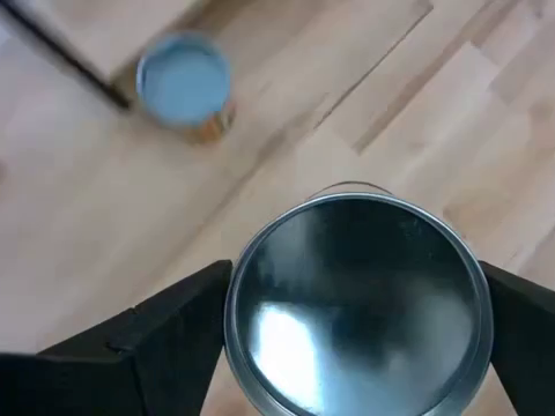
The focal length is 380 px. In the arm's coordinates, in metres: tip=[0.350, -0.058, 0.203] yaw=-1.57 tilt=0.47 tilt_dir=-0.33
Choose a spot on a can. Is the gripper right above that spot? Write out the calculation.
Can: at (356, 303)
Going straight down, the gripper lands at: (351, 277)
Gap right in the image ≈ -0.002 m
Gap up in the image ≈ -0.006 m
Image right, in the arm's axes = (cos(yaw), sin(yaw)) = (cos(-1.57), sin(-1.57)) = (0.001, -1.000)
Image up, in the arm's axes = (-sin(yaw), cos(yaw)) = (1.000, 0.001)
Move = gap right × image right + gap up × image up = -0.002 × (0.001, -1.000) + (-0.006) × (1.000, 0.001) = (-0.006, 0.002) m
New position = tip + move = (0.350, -0.058) + (-0.006, 0.002) = (0.344, -0.056) m
Distance to move = √((-0.006)² + 0.002²) = 0.006 m
Lined up (within 0.02 m)? 0.006 < 0.02, so yes
